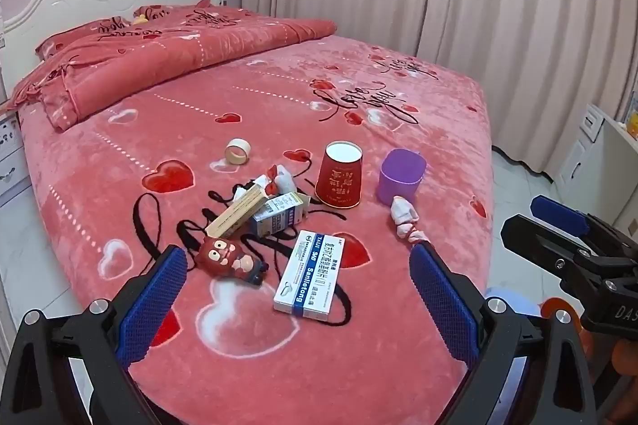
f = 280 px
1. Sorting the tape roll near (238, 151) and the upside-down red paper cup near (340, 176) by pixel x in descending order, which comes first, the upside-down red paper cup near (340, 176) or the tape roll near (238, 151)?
the upside-down red paper cup
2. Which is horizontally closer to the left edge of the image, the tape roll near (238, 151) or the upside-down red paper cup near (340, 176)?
the tape roll
